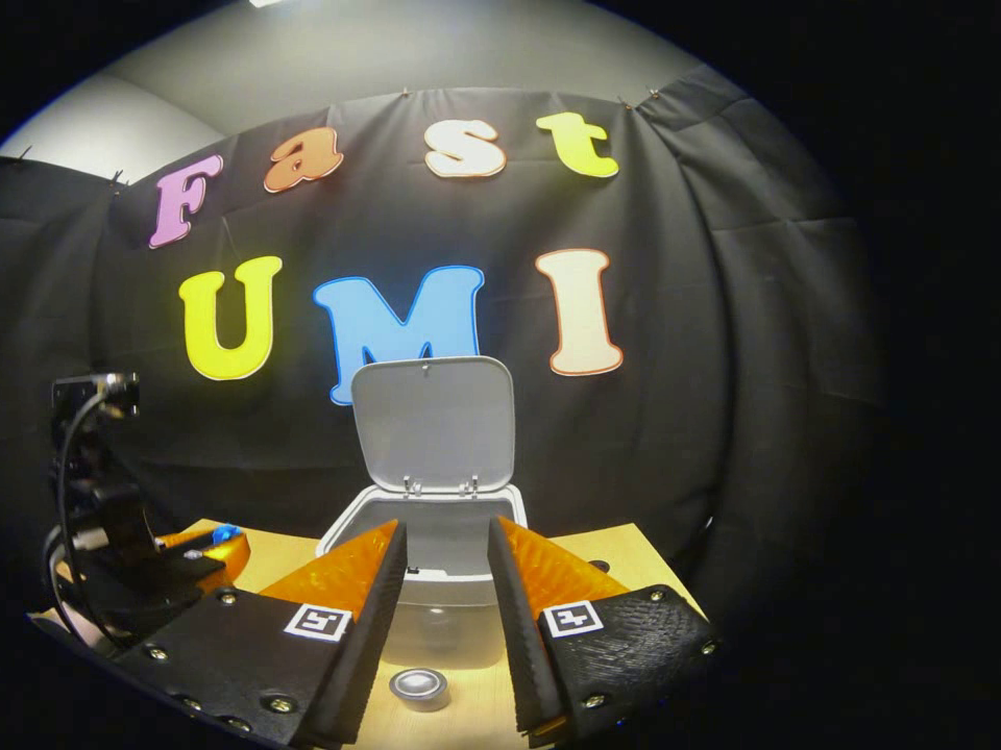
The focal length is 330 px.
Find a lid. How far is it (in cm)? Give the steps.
Position in the image: (431, 402)
Endpoints: (357, 433), (513, 420)
Size in the image = sqrt((513 - 357)**2 + (433 - 420)**2) = 157 px
Real size ~ 20.0 cm
Depth = focal length * real size / size in the image = 330 * 20.0 / 157 = 42.0 cm
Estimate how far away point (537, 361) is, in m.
0.653
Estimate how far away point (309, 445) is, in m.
0.668
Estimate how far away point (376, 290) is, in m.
0.632
